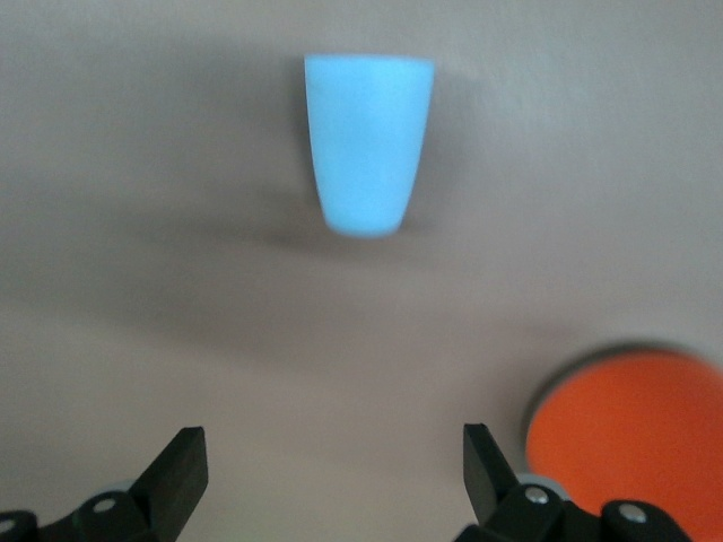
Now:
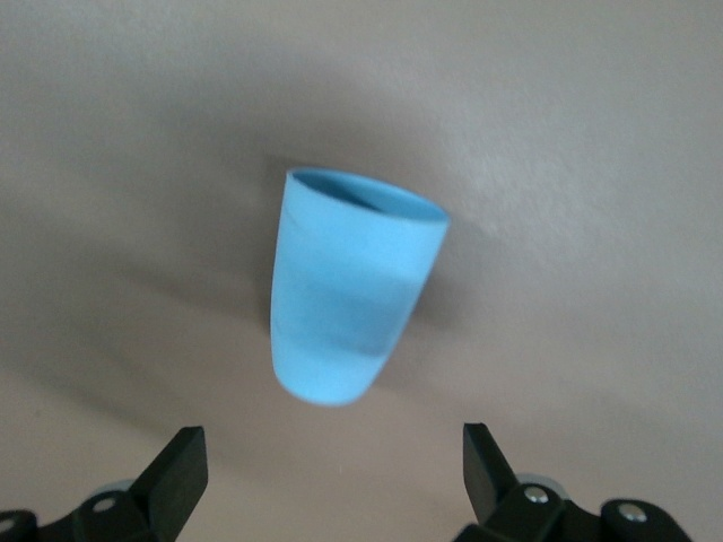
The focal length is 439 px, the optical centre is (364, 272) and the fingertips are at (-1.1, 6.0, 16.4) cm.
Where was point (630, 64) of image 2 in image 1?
out of view
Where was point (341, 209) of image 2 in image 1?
[346, 61]
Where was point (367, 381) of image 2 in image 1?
[400, 210]
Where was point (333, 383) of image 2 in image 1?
[375, 211]
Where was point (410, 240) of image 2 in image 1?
[405, 78]
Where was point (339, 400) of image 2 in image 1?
[379, 229]
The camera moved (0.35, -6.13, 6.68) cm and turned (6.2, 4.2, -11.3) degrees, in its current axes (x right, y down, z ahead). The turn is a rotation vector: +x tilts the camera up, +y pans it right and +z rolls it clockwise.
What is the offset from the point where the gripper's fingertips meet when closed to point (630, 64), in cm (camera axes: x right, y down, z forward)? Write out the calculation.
In image 1: out of view, so can't triangulate
Estimated depth ≈ 21.1 cm
Right of the camera ≈ 13.0 cm
Down from the camera ≈ -10.1 cm
From the fingertips = (right, down, depth) − fingertips = (13.0, -10.1, 21.1) − (-1.1, 6.0, 16.4) = (14.1, -16.1, 4.7) cm
Between the fingers? no
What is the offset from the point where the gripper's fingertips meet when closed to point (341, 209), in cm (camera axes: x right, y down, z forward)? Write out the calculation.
In image 1: (346, 61)
Lens distortion: small
Corrected for the turn = (346, 61) rotated by (-6.2, -4.2, 11.3) degrees = (351, 114)
Parallax in y = 114 − 209 = -95 px
Pixels from centre = 114 − 272 = -158 px
Depth = (focal length × move down − pixels from centre × move ahead) / parallax = (439 × (-6.13) − (-158) × 6.68) / (-95) = (-2691.07 − (-1055.44)) / (-95) = -1635.63 / (-95) = 17.2 cm
Right of the camera = (x − centre x) × depth / focal length = (341 − 364) × 17.2 / 439 = -0.9 cm
Down from the camera = (y − centre y) × depth / focal length = (209 − 272) × 17.2 / 439 = -2.5 cm
From the fingertips = (right, down, depth) − fingertips = (-0.9, -2.5, 17.2) − (-1.1, 6.0, 16.4) = (0.2, -8.5, 0.8) cm
Between the fingers? no
